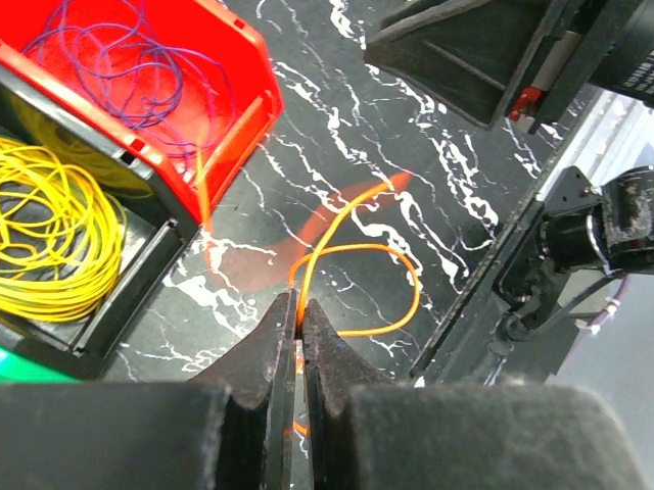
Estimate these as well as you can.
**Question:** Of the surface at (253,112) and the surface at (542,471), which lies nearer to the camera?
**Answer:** The surface at (542,471).

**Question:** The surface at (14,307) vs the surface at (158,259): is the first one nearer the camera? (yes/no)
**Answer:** Yes.

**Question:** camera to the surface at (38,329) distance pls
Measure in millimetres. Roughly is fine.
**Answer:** 259 mm.

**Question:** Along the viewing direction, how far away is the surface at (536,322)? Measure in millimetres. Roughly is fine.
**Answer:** 449 mm.

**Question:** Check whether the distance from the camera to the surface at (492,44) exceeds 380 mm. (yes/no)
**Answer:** No.

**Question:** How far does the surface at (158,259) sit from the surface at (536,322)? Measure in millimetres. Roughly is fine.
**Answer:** 366 mm.

